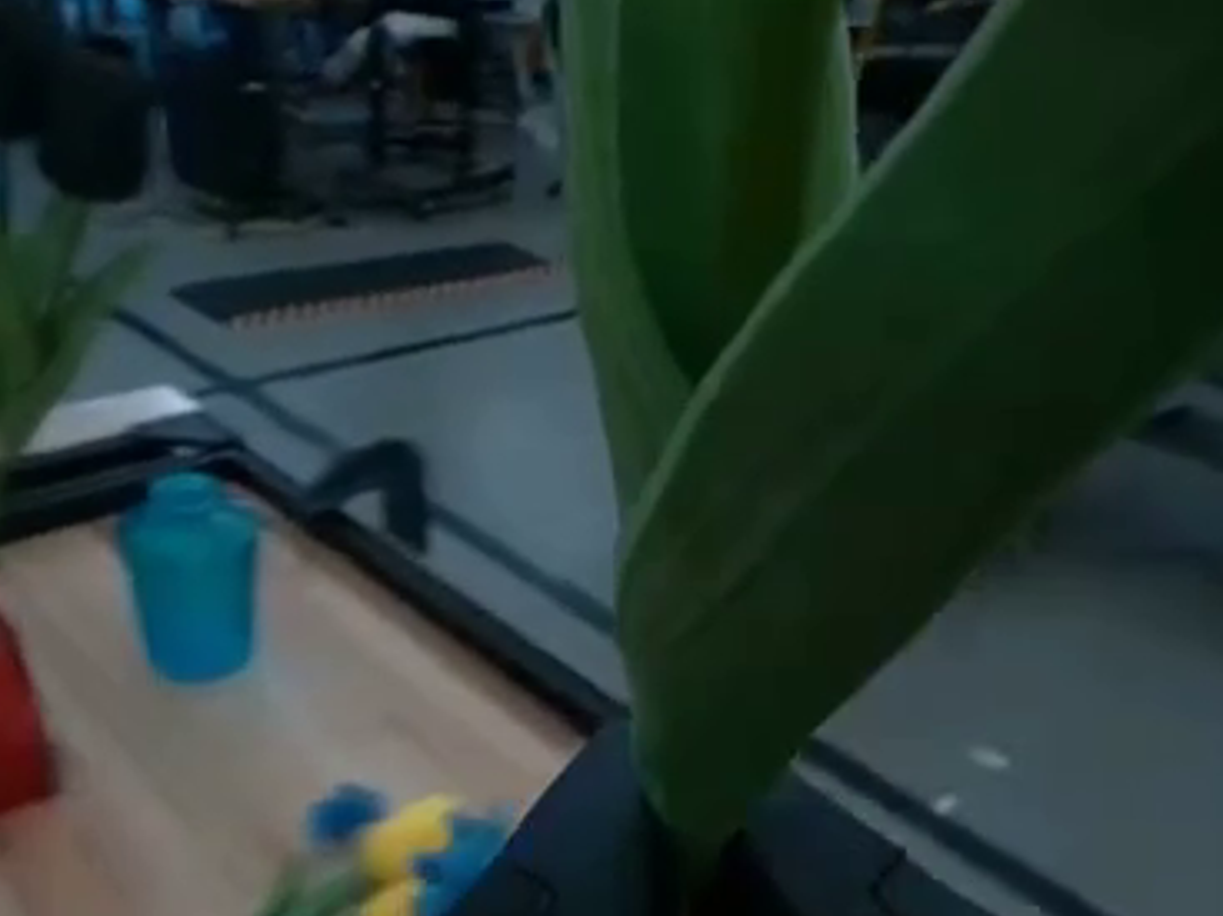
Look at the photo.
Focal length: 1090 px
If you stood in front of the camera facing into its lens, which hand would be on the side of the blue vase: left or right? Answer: Right.
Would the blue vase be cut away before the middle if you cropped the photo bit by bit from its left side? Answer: Yes.
